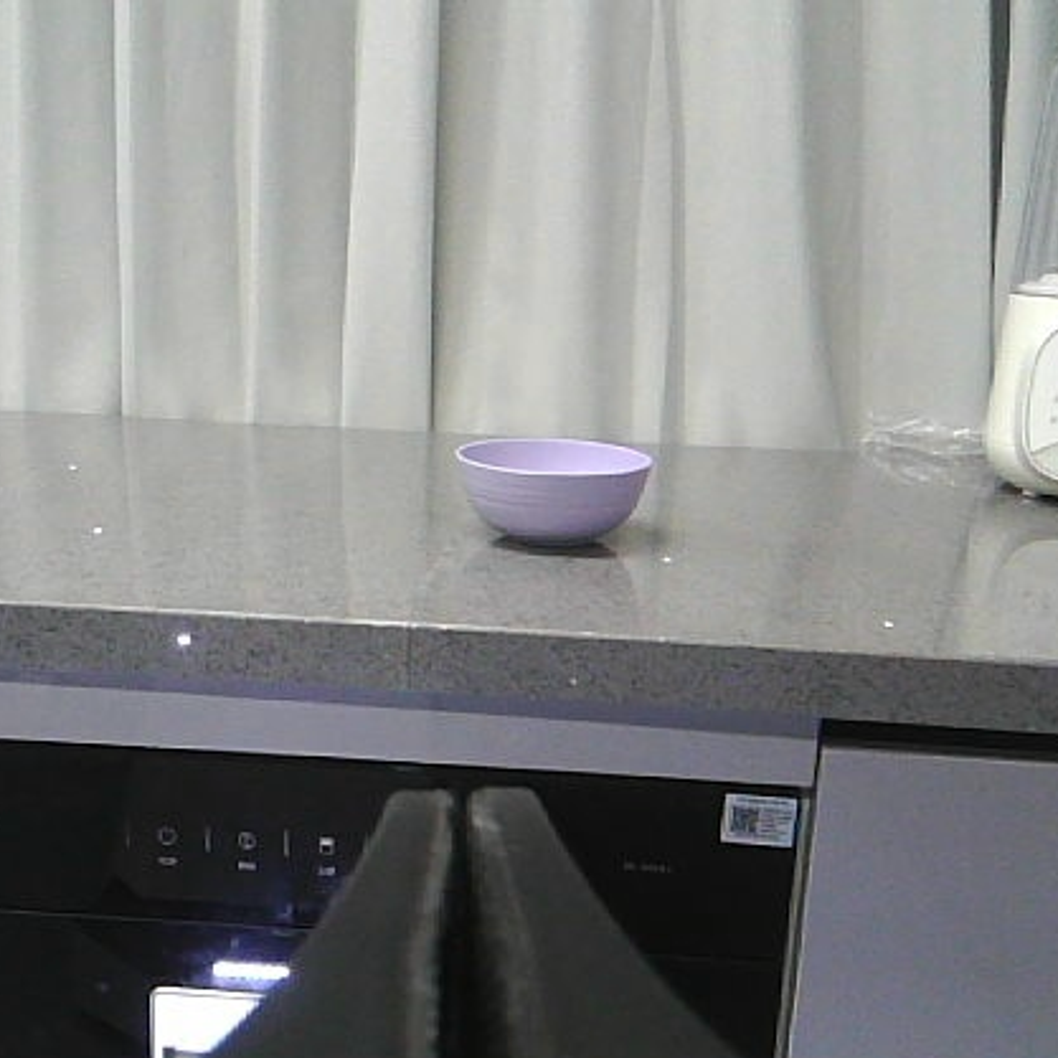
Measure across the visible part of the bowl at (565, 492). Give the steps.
Real span ≈ 11.3 cm
Endpoints: (468, 492), (640, 492)
Apparent span = 640 − 468 = 172 px
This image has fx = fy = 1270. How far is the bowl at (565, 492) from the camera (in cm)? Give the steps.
Depth = focal length × real span / apparent span = 1270 × 11.3 / 172 = 83.4 cm
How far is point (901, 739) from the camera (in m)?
0.70
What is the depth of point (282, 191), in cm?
124.8
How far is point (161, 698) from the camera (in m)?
0.72
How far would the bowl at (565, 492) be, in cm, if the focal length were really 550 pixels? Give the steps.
Depth = focal length × real span / apparent span = 550 × 11.3 / 172 = 36.1 cm
